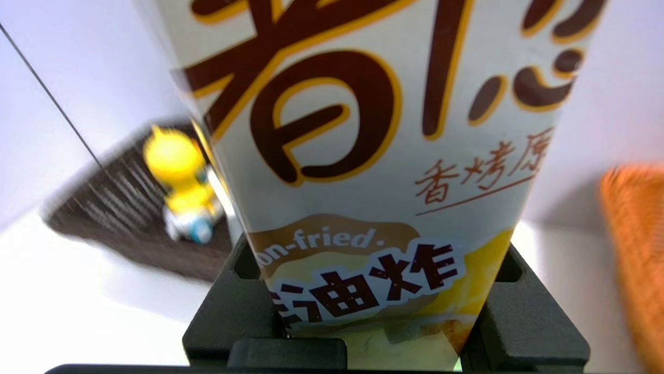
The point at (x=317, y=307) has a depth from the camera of 66 mm.
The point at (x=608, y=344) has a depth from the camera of 266 mm.
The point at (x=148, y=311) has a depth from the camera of 363 mm.
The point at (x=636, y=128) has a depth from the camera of 271 mm.
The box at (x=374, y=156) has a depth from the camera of 47 mm.
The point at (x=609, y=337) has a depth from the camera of 271 mm.
